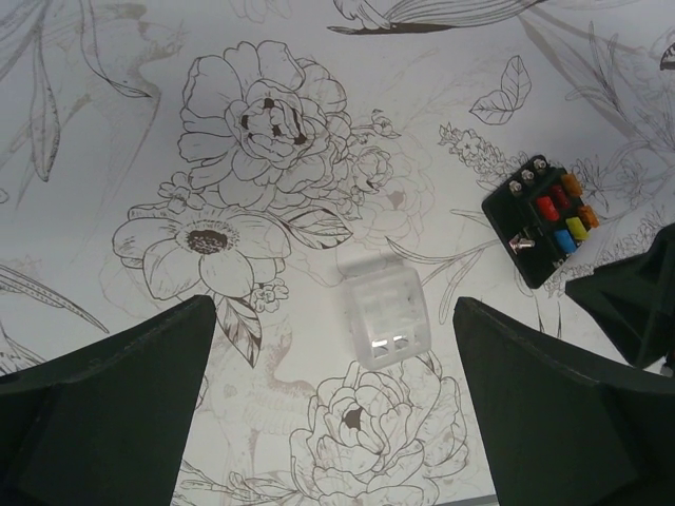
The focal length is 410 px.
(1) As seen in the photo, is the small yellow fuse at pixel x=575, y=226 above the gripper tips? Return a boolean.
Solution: True
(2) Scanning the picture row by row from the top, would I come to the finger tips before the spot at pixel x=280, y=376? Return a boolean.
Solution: True
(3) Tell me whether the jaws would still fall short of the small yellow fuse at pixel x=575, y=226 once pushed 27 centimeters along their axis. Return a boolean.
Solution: False
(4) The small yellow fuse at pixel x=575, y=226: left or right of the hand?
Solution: right
